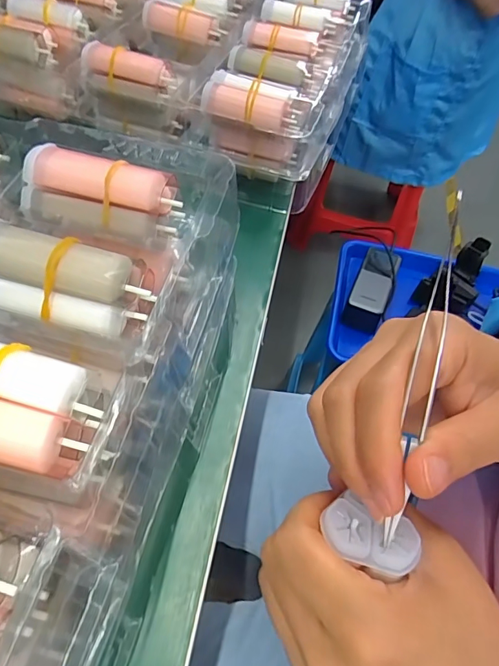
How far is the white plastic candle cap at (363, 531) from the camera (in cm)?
17.3
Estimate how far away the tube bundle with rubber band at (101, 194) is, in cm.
20.6
